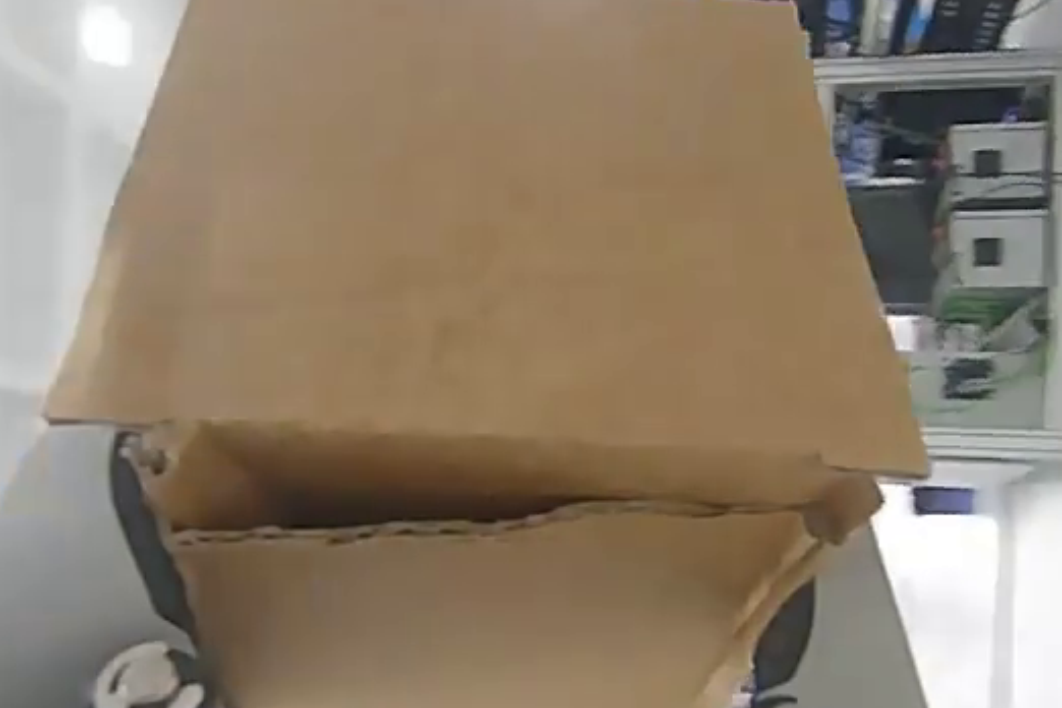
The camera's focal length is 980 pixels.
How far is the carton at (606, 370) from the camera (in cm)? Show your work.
Actual size ≈ 7.9 cm
Edges: (73, 340), (910, 388)
Size in the image = √((910 − 73)² + (388 − 340)²) = 838 px
Distance from the camera = focal length × actual size ÷ size in the image = 980 × 7.9 ÷ 838 = 9.2 cm
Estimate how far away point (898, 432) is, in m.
0.09
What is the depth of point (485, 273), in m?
0.10
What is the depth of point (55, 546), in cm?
9.0
